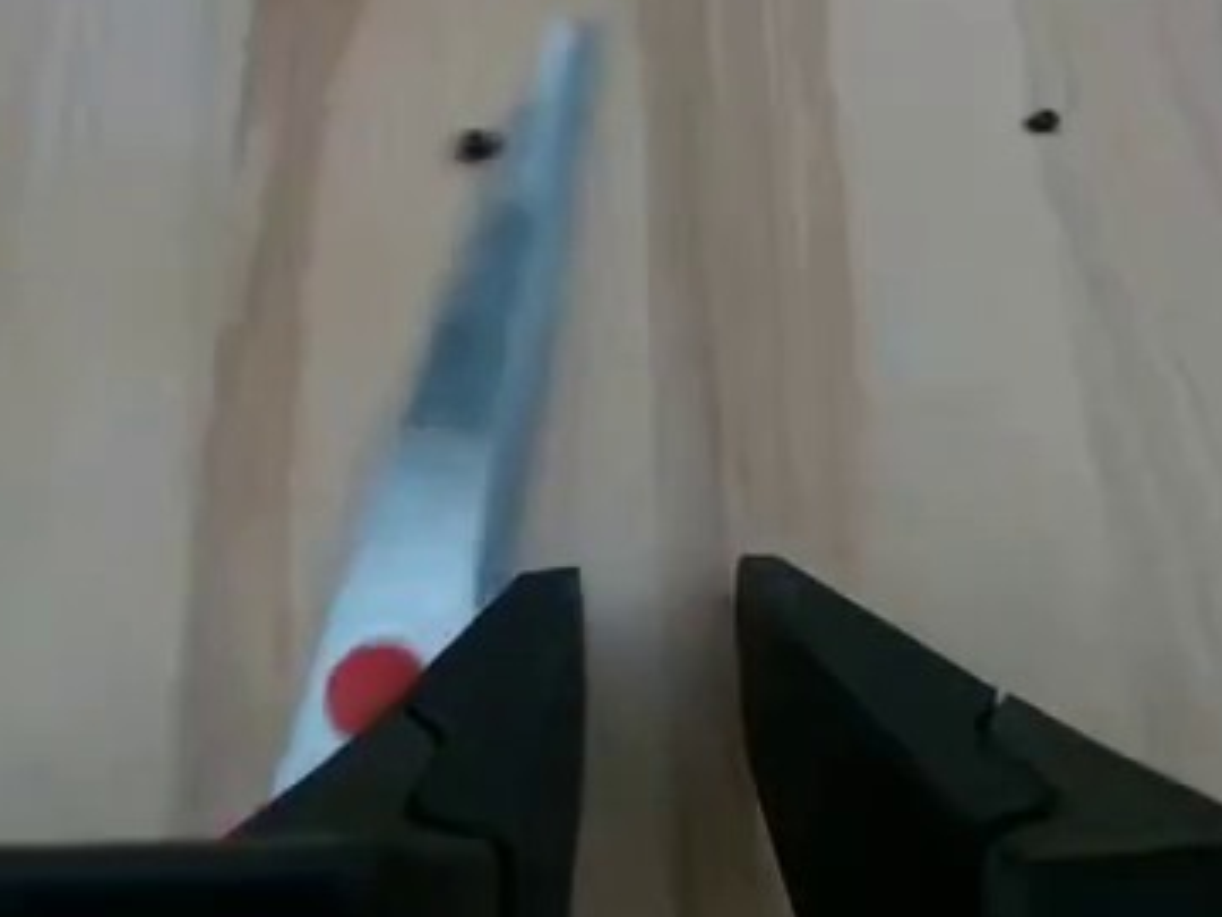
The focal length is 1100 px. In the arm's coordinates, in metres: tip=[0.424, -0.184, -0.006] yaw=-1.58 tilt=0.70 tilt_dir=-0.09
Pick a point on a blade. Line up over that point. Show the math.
Blade: at (490, 327)
Going straight down, the gripper lands at: (638, 609)
Error right in the image ≈ -0.016 m
Error up in the image ≈ 0.032 m
Image right, in the arm's axes = (cos(yaw), sin(yaw)) = (cos(-1.58), sin(-1.58)) = (-0.009, -1.000)
Image up, in the arm's axes = (-sin(yaw), cos(yaw)) = (1.000, -0.009)
Move = error right × image right + error up × image up = -0.016 × (-0.009, -1.000) + 0.032 × (1.000, -0.009) = (0.032, 0.016) m
Target = tip + move = (0.424, -0.184) + (0.032, 0.016) = (0.456, -0.168) m
Distance to move = √(0.032² + 0.016²) = 0.036 m
Lined up before the move (within 0.02 m)? 0.036 ≥ 0.02, so no
